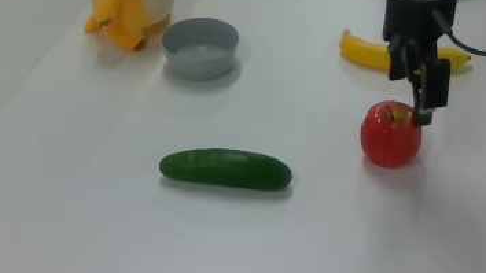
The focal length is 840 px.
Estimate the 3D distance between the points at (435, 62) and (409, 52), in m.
0.046
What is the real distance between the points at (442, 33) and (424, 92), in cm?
6.8
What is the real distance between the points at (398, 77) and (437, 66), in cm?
14.8
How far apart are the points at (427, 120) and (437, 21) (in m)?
0.126
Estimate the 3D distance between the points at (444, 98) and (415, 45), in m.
0.066
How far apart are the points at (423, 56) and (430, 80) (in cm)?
3.0
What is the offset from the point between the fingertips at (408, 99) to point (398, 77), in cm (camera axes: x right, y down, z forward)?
-0.2, -2.7, 3.4
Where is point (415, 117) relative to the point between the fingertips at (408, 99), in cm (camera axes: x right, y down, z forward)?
-0.7, 2.0, -4.8
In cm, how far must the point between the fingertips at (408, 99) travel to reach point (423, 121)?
5.6
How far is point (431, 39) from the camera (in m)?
0.922
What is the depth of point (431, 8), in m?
0.910
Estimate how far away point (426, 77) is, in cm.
91.4
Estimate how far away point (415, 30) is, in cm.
91.8
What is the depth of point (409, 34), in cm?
92.4
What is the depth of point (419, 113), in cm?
96.8
